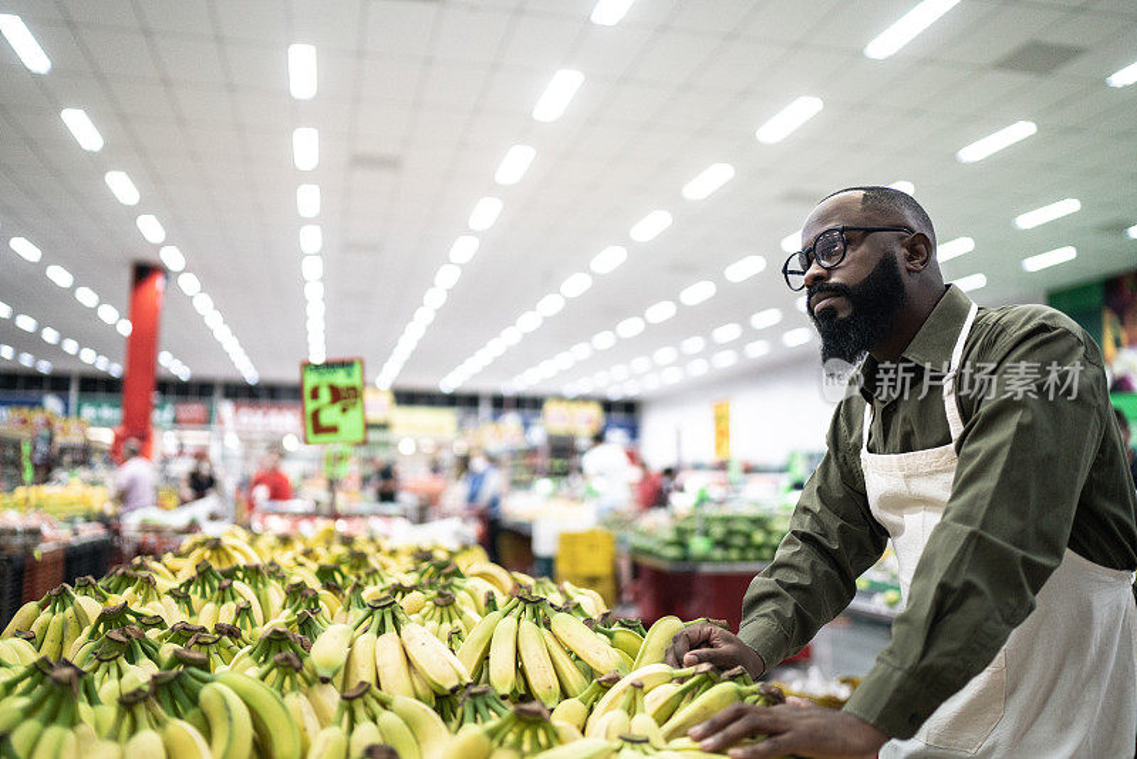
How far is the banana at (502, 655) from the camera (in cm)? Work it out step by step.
Edge pixels: (505, 616), (503, 694)
Real span ≈ 13.9 cm
Span in the image = sqrt((505 - 503)^2 + (694 - 616)^2) = 78 px
Focal length ≈ 810 px
Depth = focal length * real span / span in the image = 810 * 13.9 / 78 = 144.3 cm
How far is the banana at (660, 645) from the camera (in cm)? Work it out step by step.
Edge pixels: (669, 615), (637, 669)
Real span ≈ 12.0 cm
Span in the image = sqrt((669 - 637)^2 + (669 - 615)^2) = 63 px
Depth = focal length * real span / span in the image = 810 * 12.0 / 63 = 154.3 cm
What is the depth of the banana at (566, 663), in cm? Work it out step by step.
Edge pixels: (540, 628), (579, 695)
Real span ≈ 14.1 cm
Span in the image = sqrt((579 - 540)^2 + (695 - 628)^2) = 78 px
Depth = focal length * real span / span in the image = 810 * 14.1 / 78 = 146.4 cm
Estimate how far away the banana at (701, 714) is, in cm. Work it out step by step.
Edge pixels: (661, 734), (739, 685)
Real span ≈ 13.4 cm
Span in the image = sqrt((739 - 661)^2 + (734 - 685)^2) = 92 px
Depth = focal length * real span / span in the image = 810 * 13.4 / 92 = 118.0 cm
